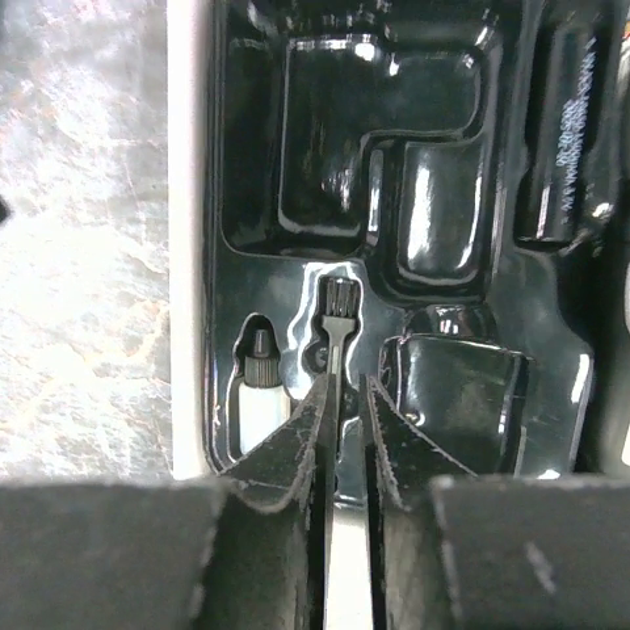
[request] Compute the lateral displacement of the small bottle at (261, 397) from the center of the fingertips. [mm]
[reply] 34 millimeters left, more or less.
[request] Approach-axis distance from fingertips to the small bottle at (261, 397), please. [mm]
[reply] The small bottle at (261, 397) is 26 millimeters ahead.
